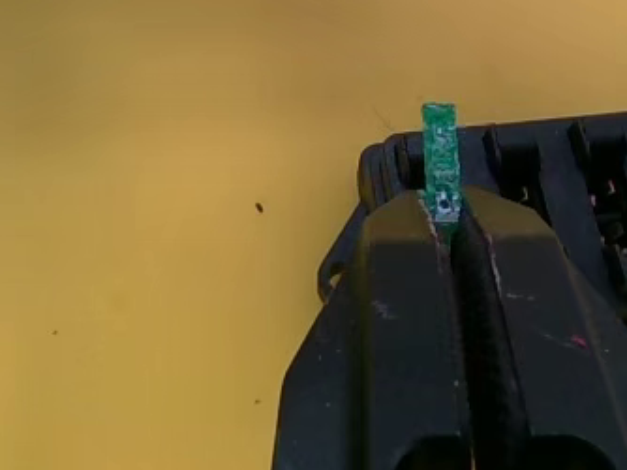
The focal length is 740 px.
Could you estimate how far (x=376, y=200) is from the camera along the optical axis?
12.4cm

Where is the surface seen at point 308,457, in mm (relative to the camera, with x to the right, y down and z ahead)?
(0, 18, 62)

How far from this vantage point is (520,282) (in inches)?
2.74

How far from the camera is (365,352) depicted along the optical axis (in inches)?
2.59

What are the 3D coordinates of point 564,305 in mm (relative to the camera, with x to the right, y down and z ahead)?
(23, 7, 68)

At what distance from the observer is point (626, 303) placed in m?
0.115

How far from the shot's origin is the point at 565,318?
2.62 inches

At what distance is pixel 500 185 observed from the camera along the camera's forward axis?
12.5 centimetres

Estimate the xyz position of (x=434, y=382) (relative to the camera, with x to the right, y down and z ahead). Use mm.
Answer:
(10, 12, 62)

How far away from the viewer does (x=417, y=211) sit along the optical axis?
0.281 ft

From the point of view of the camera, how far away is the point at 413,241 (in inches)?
3.00

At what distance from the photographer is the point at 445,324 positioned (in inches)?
2.62
